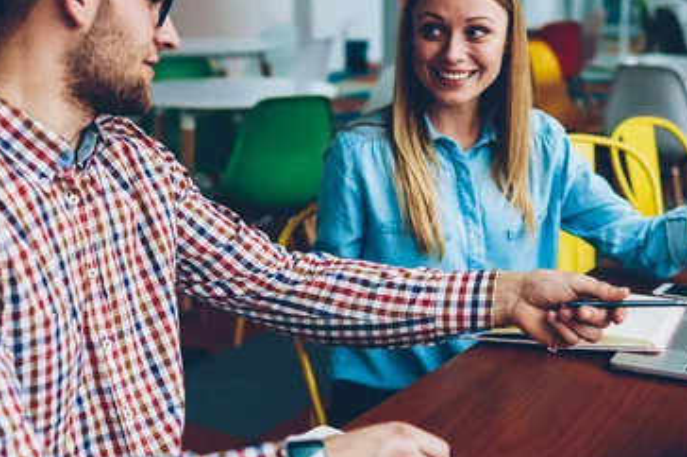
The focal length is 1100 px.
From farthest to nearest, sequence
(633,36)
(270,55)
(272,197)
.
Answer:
(633,36), (270,55), (272,197)

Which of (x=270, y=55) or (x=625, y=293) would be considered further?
(x=270, y=55)

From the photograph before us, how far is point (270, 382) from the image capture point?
3.52 metres

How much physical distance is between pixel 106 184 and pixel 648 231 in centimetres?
100

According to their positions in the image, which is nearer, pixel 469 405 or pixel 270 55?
pixel 469 405

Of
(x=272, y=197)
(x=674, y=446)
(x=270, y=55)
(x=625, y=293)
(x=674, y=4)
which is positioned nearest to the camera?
(x=674, y=446)

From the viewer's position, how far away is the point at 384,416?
49.5 inches

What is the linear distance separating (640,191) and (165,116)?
3229 mm

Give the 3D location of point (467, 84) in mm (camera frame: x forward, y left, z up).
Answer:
(1940, -217, 254)

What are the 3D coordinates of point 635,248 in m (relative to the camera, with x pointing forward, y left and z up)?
(1.92, -0.50, -0.03)

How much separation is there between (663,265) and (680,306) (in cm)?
32

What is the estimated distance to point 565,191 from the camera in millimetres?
2065

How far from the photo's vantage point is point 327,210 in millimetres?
1930

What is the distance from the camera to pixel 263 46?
6.55 meters

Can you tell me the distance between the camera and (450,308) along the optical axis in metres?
1.46

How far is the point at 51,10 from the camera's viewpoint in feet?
3.81

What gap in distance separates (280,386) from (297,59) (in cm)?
288

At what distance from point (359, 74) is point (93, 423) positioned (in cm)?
1021

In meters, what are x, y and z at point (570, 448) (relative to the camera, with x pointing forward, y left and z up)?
(1.17, -0.24, -0.23)

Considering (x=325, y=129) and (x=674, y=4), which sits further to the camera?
(x=674, y=4)

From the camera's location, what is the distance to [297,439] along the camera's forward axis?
1.02 m

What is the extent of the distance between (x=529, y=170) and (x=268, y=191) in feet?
7.08

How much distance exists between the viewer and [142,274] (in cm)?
132
